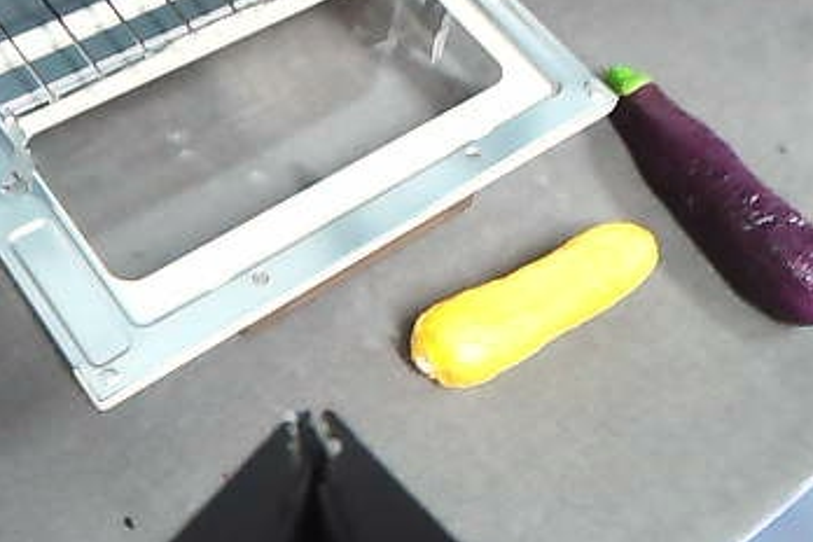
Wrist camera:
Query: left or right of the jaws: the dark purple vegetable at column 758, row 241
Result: Right.
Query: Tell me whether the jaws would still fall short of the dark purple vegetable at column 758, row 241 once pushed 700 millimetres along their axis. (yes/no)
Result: No.
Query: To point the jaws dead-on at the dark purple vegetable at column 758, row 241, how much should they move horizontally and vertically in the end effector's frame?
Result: 207 millimetres to the right, then 106 millimetres down.
